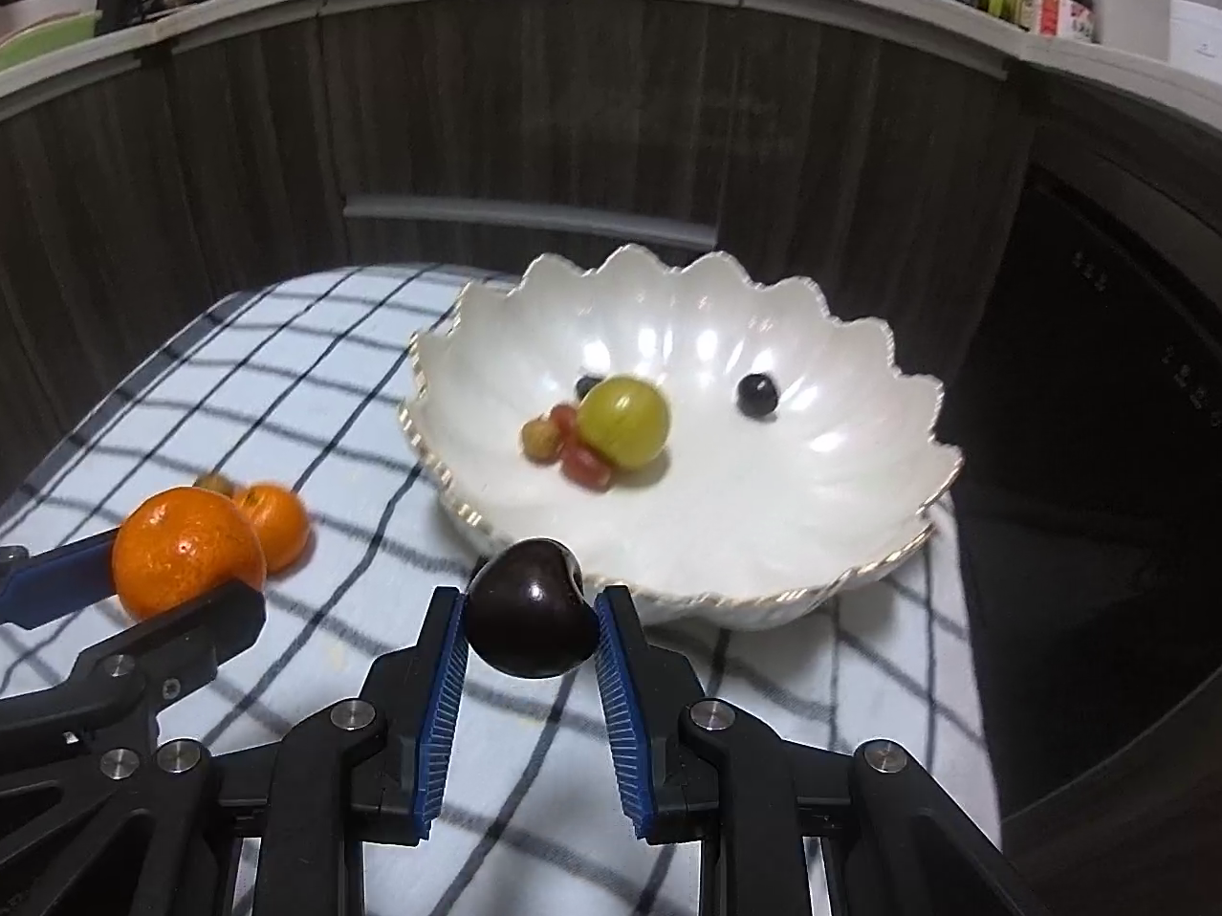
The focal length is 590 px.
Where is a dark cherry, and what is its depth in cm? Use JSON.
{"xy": [529, 621], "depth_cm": 10.6}
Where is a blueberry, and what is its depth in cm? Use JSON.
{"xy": [757, 392], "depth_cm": 33.6}
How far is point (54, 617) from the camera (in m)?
0.117
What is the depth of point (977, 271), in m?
0.613
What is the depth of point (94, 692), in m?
0.077
